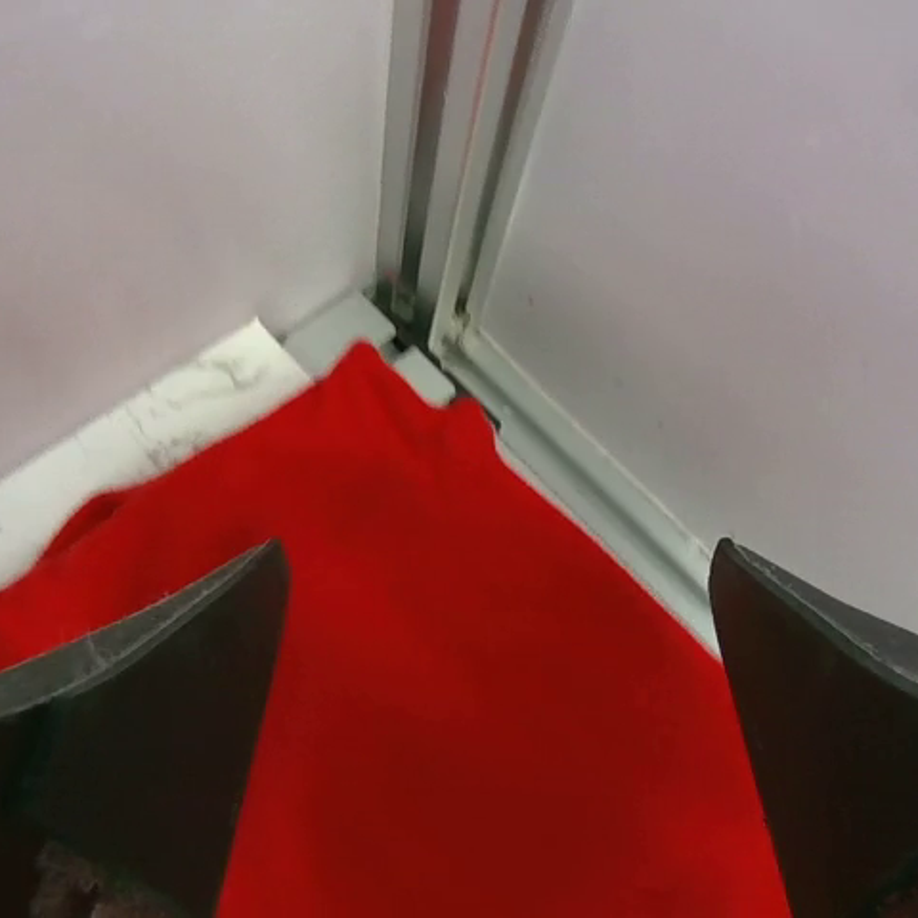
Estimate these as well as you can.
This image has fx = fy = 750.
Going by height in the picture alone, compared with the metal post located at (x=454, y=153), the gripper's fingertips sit lower.
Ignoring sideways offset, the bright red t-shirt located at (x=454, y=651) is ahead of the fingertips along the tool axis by 1.3 cm.
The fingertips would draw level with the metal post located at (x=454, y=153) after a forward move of 11.7 cm.
